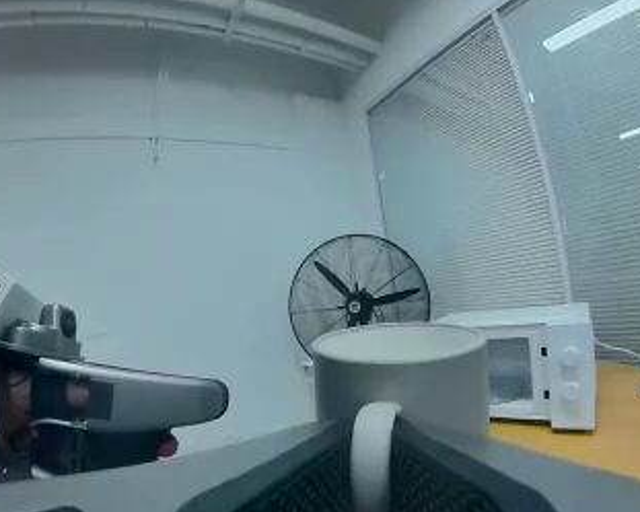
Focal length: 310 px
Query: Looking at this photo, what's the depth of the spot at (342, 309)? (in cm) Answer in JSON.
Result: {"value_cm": 165.8}
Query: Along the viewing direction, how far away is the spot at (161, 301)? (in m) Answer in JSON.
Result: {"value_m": 1.616}
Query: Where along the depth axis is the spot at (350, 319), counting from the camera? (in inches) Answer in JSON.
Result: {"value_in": 63.0}
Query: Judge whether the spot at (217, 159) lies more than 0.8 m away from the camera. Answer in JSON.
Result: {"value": true}
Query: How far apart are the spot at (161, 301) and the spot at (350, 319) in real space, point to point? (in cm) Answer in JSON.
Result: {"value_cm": 101.9}
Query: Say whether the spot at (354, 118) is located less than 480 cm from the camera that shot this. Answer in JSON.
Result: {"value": true}
